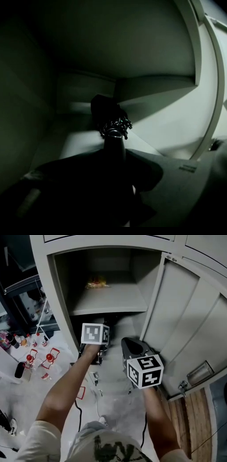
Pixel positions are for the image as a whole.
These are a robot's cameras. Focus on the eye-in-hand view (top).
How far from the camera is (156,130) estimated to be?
169 millimetres

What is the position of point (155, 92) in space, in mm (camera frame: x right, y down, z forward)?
(122, -62, 173)

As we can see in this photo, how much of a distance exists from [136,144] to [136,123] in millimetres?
72

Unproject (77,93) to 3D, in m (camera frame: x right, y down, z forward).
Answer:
(-0.162, -0.092, 0.271)

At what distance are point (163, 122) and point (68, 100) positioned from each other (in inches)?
14.07

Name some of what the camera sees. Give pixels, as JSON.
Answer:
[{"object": "umbrella", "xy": [113, 133]}]

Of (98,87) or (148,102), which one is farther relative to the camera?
(98,87)

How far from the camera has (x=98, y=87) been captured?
30.8 centimetres

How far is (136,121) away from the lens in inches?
9.08

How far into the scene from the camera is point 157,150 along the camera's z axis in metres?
0.16

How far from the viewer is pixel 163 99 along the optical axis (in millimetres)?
155

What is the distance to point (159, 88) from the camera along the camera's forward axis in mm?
162

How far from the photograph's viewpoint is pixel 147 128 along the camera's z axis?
192mm

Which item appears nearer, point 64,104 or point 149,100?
point 149,100

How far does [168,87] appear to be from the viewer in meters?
0.14

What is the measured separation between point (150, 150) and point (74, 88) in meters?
0.36

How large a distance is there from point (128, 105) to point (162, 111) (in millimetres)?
132

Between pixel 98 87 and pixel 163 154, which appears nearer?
pixel 163 154
